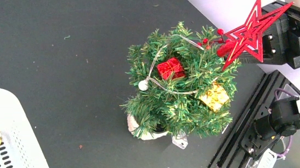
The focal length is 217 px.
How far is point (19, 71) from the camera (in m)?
0.464
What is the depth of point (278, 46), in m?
0.280
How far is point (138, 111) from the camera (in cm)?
34.5
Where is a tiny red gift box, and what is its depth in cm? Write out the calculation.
Location: (169, 69)
Edges: (160, 75), (182, 65)
Size in the image = sqrt((182 - 160)^2 + (75 - 65)^2) = 24 px
True size ≈ 3.5 cm
Distance = focal length * true size / size in the image = 217 * 3.5 / 24 = 31.6 cm
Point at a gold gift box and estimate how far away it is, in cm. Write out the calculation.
Location: (215, 96)
Edges: (207, 105), (224, 89)
Size in the image = sqrt((224 - 207)^2 + (105 - 89)^2) = 23 px
True size ≈ 3.4 cm
Distance = focal length * true size / size in the image = 217 * 3.4 / 23 = 32.1 cm
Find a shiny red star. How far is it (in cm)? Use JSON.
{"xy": [245, 33], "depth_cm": 22.8}
